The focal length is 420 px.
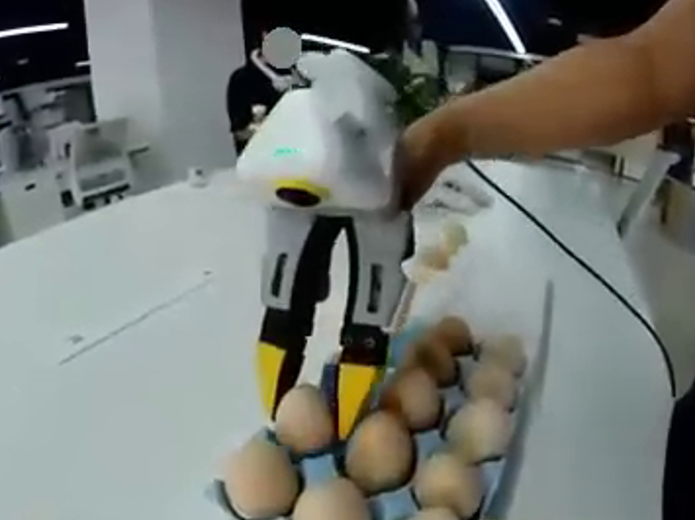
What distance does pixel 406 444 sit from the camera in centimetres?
21.5

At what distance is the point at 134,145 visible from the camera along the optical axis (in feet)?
9.040

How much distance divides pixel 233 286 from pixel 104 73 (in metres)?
3.511

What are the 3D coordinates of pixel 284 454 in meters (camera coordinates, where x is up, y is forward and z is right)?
(-0.107, 0.210, -0.032)

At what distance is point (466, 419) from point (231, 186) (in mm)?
941

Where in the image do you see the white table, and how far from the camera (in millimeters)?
(10, 456), 213 millimeters

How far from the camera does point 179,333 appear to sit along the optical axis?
1.278 feet

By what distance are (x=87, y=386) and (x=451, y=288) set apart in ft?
1.343

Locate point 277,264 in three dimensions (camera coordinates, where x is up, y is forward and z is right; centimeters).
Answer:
(-0.3, 24.7, -4.2)

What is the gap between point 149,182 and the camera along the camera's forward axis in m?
2.852

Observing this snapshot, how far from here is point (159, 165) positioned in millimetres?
2896

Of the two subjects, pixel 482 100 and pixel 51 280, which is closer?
pixel 482 100

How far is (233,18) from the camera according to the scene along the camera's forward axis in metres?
3.159

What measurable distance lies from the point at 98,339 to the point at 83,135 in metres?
2.508

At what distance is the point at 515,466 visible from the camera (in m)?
0.247

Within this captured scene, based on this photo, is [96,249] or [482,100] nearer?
[482,100]

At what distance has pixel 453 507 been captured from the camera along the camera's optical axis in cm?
17.8

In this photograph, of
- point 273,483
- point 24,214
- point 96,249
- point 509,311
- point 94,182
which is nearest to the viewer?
point 273,483
